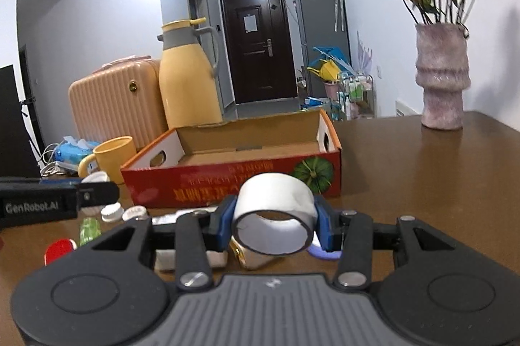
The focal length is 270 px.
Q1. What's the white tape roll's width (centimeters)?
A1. 4 cm

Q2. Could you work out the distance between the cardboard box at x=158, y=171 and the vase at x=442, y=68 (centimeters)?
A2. 57 cm

